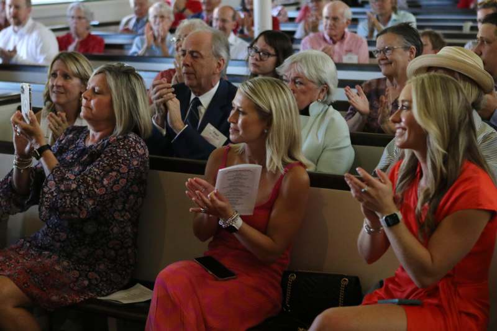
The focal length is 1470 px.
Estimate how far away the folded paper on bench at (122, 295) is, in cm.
543.4
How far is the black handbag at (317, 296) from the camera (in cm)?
494.9
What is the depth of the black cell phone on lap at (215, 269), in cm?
499.6
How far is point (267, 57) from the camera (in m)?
8.133
